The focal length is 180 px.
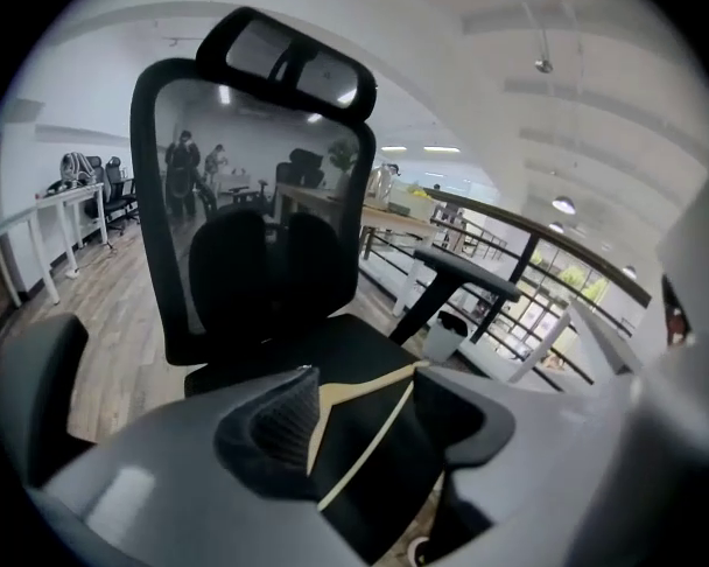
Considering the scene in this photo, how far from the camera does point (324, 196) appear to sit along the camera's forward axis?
382 mm

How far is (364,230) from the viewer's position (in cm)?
195.6

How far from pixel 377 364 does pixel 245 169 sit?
0.481 metres

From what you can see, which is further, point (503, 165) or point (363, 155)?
point (503, 165)

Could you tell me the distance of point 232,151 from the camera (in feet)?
0.739

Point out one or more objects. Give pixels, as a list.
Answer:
- hanger (356,417)

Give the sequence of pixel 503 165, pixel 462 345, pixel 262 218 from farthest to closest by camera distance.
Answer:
1. pixel 503 165
2. pixel 462 345
3. pixel 262 218

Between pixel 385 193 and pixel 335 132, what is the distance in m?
0.520

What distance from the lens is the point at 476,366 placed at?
3.130 ft

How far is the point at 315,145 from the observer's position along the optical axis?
324 millimetres

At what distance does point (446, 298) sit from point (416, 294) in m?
1.271

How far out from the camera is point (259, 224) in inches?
11.86

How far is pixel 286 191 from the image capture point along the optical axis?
0.319 metres

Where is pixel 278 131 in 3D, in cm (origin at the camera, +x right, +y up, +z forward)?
(-15.2, 29.4, 26.3)

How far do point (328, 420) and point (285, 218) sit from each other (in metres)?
0.385

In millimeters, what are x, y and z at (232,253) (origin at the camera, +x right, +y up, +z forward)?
(-219, 53, 279)

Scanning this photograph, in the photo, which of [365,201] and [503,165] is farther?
[503,165]

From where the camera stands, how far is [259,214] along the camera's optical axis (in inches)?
11.64
